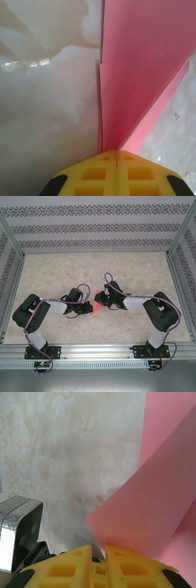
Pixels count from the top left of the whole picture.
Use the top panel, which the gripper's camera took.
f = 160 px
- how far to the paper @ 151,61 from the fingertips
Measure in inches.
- About 2.3 inches straight-line.
